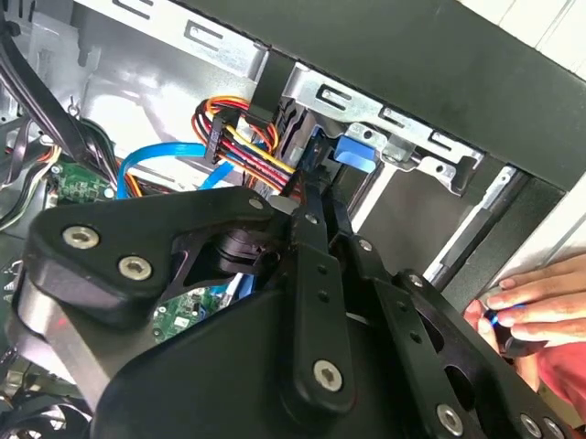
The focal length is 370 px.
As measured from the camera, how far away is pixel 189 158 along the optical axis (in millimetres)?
308

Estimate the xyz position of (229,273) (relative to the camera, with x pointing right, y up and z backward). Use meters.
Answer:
(-0.018, -0.017, -0.108)

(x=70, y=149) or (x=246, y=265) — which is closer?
(x=246, y=265)

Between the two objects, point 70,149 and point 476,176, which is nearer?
point 476,176

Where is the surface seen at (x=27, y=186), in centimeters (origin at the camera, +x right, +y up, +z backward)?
(-21.3, 2.6, -29.0)

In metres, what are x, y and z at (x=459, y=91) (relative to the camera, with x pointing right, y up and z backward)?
(0.058, 0.044, -0.124)

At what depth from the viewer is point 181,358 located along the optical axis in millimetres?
61

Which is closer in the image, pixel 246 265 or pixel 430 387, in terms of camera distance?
pixel 430 387

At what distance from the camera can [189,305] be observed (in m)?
0.365

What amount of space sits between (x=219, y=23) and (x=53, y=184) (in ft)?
0.818

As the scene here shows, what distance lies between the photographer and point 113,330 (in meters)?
0.067

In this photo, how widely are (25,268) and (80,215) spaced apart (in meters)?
0.014

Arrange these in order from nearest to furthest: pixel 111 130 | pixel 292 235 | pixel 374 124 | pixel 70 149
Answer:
pixel 292 235
pixel 374 124
pixel 70 149
pixel 111 130

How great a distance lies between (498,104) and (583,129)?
1.43 inches

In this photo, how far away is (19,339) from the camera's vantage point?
2.89 inches

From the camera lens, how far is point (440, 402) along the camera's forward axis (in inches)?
2.64

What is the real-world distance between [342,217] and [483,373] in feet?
0.226

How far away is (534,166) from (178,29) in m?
0.138

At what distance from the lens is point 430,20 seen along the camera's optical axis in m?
0.114

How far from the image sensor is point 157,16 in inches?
4.36

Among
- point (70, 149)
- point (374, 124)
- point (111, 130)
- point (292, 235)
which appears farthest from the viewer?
point (111, 130)

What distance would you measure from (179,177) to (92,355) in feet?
0.881

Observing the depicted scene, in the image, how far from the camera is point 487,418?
0.269ft
